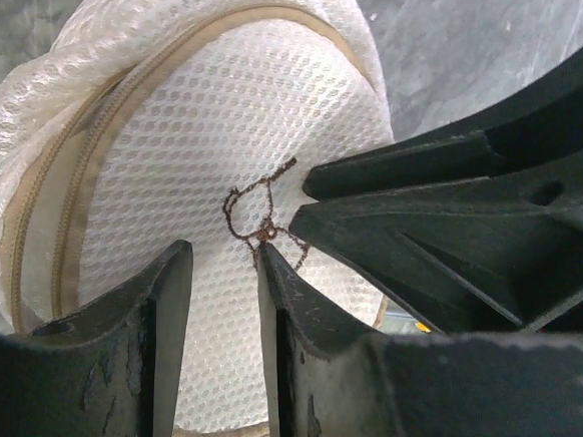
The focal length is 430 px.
If the gripper moves 4.4 centimetres in the direction it points, is it still short of the laundry bag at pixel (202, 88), or not? Return JSON.
Answer: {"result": false}
